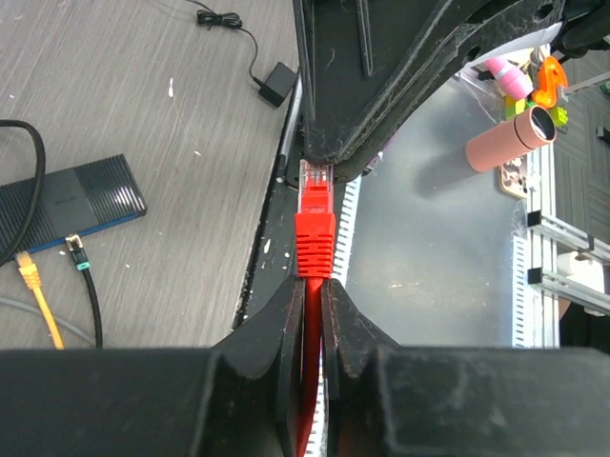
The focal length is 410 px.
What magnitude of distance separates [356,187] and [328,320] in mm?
524

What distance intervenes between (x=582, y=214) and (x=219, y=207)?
2.708 meters

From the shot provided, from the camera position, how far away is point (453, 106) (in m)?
0.758

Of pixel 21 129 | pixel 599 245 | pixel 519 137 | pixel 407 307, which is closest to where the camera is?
pixel 21 129

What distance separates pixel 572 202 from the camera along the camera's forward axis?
2477 mm

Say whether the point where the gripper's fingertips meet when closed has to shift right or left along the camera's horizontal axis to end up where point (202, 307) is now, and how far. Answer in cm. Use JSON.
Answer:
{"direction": "left", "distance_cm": 11.7}

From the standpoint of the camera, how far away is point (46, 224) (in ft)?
1.303

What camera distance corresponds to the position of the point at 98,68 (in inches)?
18.94

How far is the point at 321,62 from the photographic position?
5.92 inches

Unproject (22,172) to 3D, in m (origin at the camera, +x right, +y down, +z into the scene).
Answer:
(-0.286, -0.056, 0.421)

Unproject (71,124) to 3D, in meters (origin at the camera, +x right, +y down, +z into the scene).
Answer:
(-0.255, -0.114, 0.453)

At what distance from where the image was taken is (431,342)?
1.979 ft

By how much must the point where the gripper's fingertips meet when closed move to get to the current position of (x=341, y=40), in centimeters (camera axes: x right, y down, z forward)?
(1.3, -8.8, 0.2)

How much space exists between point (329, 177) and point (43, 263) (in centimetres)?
38.0

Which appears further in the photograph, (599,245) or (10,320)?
(599,245)

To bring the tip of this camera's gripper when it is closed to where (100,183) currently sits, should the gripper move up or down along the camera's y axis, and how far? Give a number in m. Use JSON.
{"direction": "up", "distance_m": 0.065}

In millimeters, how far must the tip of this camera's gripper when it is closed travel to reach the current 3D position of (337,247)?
421

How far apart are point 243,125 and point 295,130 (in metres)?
0.076

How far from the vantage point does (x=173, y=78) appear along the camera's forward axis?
0.520 m

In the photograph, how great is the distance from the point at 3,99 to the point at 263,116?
29.0 centimetres

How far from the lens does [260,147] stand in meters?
0.554

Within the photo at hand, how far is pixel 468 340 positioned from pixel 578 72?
270.2 centimetres

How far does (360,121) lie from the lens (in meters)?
0.140

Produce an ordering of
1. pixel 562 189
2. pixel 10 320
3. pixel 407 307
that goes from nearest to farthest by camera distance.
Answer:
1. pixel 10 320
2. pixel 407 307
3. pixel 562 189

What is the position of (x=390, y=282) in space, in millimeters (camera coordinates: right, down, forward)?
(124, 78, 595)

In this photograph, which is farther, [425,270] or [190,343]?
[425,270]
